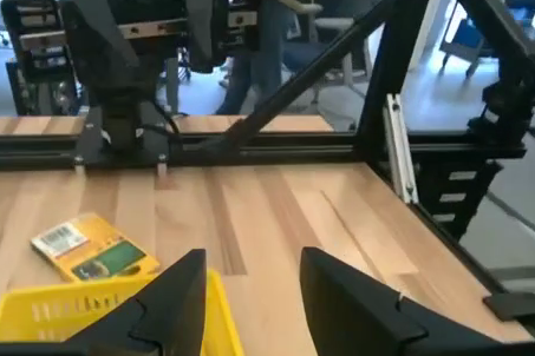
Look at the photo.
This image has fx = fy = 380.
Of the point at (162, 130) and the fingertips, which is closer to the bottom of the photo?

The fingertips

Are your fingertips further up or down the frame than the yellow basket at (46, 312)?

Up

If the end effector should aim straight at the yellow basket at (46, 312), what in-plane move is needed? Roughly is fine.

Left 138 mm, then down 116 mm

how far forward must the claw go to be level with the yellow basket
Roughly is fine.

Around 132 mm

